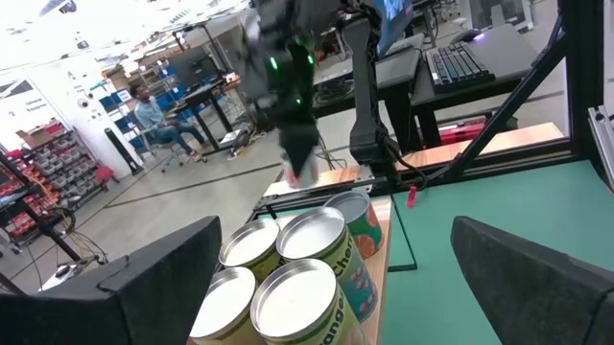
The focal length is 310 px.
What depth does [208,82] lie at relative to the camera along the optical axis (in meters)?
4.645

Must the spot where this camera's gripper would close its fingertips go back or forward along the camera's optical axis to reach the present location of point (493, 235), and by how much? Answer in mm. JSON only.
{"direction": "back", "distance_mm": 22}

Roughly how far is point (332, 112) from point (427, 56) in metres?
0.463

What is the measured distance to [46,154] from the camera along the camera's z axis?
16.211 ft

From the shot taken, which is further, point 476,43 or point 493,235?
point 476,43

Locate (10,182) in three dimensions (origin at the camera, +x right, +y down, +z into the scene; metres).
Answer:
(-2.621, 0.063, 2.695)

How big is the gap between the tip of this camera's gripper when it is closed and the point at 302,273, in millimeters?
143

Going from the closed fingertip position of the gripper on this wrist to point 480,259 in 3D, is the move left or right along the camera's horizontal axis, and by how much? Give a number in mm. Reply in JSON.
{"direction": "right", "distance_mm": 40}

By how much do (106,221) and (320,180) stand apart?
4443 millimetres

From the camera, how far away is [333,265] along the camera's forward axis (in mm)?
260

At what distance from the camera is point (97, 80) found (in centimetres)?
511.1

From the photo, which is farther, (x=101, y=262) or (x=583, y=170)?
(x=101, y=262)

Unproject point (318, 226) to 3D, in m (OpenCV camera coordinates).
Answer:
(0.008, 0.047, 0.287)

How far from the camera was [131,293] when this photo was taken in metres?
0.062

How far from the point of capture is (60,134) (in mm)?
5128

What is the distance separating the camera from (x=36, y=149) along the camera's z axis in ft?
15.938

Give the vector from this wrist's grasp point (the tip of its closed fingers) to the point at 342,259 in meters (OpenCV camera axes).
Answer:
(0.018, 0.052, 0.154)

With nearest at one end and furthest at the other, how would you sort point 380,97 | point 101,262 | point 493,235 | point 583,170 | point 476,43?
point 493,235 < point 583,170 < point 380,97 < point 476,43 < point 101,262

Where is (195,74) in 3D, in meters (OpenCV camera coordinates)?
(-1.629, -1.440, 4.405)

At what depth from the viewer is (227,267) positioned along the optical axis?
28.5 cm

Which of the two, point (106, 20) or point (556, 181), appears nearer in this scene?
point (556, 181)

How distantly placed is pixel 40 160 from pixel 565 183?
6417mm

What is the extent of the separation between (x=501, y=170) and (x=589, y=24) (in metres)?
0.261

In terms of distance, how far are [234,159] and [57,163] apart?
3182mm

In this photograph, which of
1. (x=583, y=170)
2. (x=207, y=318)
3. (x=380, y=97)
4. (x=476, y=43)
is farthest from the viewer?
(x=476, y=43)

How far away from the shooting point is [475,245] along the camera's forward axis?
0.307 feet

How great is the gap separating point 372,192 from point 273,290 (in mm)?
510
